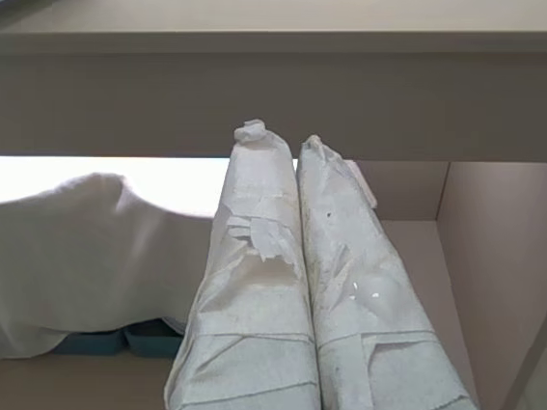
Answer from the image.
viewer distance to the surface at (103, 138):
44 cm
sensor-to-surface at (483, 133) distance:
43 cm
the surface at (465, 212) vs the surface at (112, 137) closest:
The surface at (112, 137)
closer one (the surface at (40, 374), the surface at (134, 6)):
The surface at (134, 6)
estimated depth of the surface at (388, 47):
38 cm
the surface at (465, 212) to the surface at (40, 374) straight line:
58 cm
